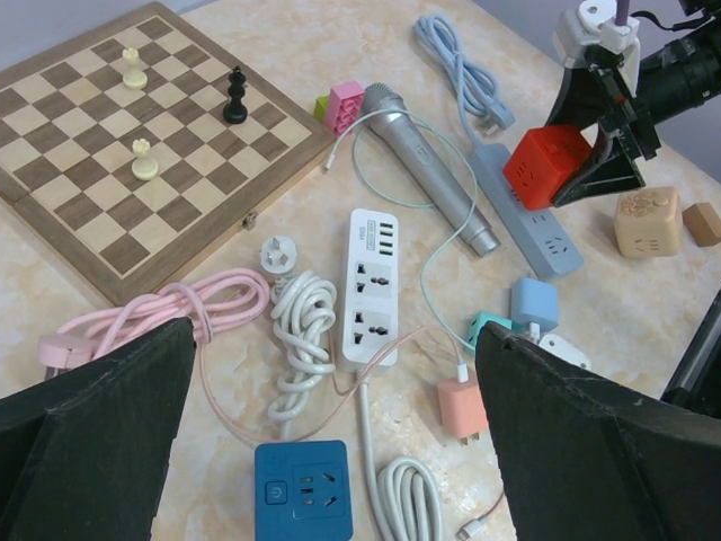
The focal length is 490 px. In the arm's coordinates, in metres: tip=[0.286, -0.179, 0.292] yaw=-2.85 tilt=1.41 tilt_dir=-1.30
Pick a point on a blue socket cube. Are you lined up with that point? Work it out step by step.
Blue socket cube: at (301, 490)
Where the gripper would land if lowered vertically: (282, 451)
Offset right in the image ≈ 0.013 m
Offset up in the image ≈ -0.023 m
Image right, in the arm's axes = (cos(yaw), sin(yaw)) = (cos(-2.85), sin(-2.85)) = (-0.958, -0.287)
Image up, in the arm's axes = (-sin(yaw), cos(yaw)) = (0.287, -0.958)
Move = offset right · image right + offset up · image up = 0.013 · (-0.958, -0.287) + (-0.023) · (0.287, -0.958) = (-0.019, 0.018) m
New position = tip + move = (0.286, -0.179) + (-0.019, 0.018) = (0.267, -0.161) m
Distance to move = √((-0.019)² + 0.018²) = 0.026 m
Lined up (within 0.02 m)? 0.026 ≥ 0.02, so no
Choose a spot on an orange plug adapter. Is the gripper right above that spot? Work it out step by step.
Orange plug adapter: at (461, 406)
Where the gripper would land if lowered vertically: (282, 451)
Offset right in the image ≈ 0.149 m
Offset up in the image ≈ 0.050 m
Image right, in the arm's axes = (cos(yaw), sin(yaw)) = (cos(-2.85), sin(-2.85)) = (-0.958, -0.287)
Image up, in the arm's axes = (-sin(yaw), cos(yaw)) = (0.287, -0.958)
Move = offset right · image right + offset up · image up = 0.149 · (-0.958, -0.287) + 0.050 · (0.287, -0.958) = (-0.128, -0.091) m
New position = tip + move = (0.286, -0.179) + (-0.128, -0.091) = (0.158, -0.270) m
Distance to move = √((-0.128)² + (-0.091)²) = 0.157 m
Lined up (within 0.02 m)? 0.157 ≥ 0.02, so no
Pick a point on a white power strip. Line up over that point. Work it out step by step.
White power strip: at (372, 287)
Where the gripper would land if lowered vertically: (282, 451)
Offset right in the image ≈ 0.078 m
Offset up in the image ≈ 0.156 m
Image right, in the arm's axes = (cos(yaw), sin(yaw)) = (cos(-2.85), sin(-2.85)) = (-0.958, -0.287)
Image up, in the arm's axes = (-sin(yaw), cos(yaw)) = (0.287, -0.958)
Move = offset right · image right + offset up · image up = 0.078 · (-0.958, -0.287) + 0.156 · (0.287, -0.958) = (-0.030, -0.172) m
New position = tip + move = (0.286, -0.179) + (-0.030, -0.172) = (0.256, -0.351) m
Distance to move = √((-0.030)² + (-0.172)²) = 0.175 m
Lined up before the move (within 0.02 m)? 0.175 ≥ 0.02, so no
